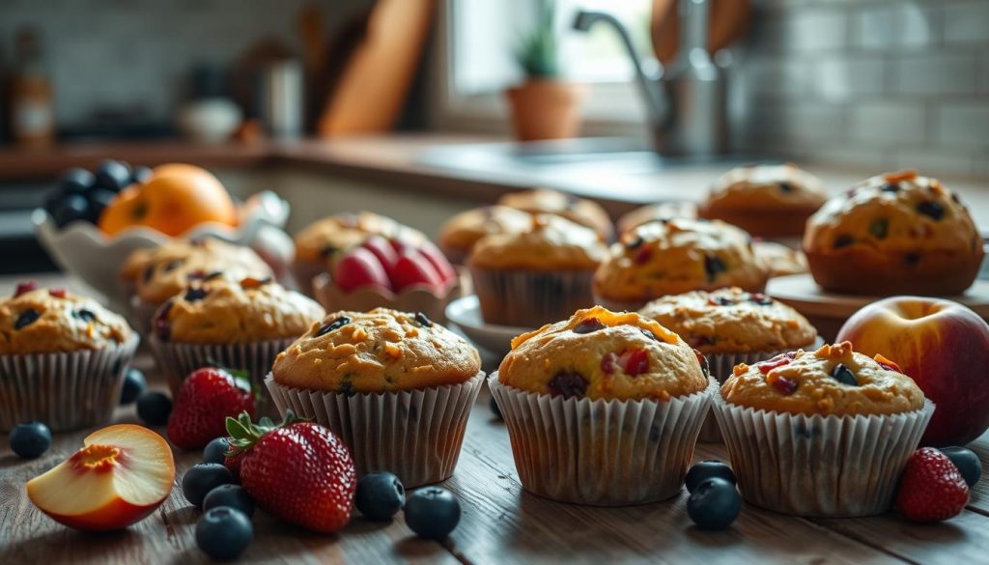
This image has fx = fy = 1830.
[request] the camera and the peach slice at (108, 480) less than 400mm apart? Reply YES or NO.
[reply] NO
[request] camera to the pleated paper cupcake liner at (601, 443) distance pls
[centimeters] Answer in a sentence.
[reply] The camera sees the pleated paper cupcake liner at (601, 443) at a depth of 61.8cm.
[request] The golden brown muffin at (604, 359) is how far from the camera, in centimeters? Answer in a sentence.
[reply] The golden brown muffin at (604, 359) lies at roughly 61.8cm from the camera.
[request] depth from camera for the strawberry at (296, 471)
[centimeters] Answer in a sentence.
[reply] The camera sees the strawberry at (296, 471) at a depth of 58.2cm.
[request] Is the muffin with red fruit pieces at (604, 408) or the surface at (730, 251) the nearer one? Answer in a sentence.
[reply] When the muffin with red fruit pieces at (604, 408) and the surface at (730, 251) are compared by distance to the camera, the closer is the muffin with red fruit pieces at (604, 408).
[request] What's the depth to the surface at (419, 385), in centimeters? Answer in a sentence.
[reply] The range from the camera to the surface at (419, 385) is 64.5cm.
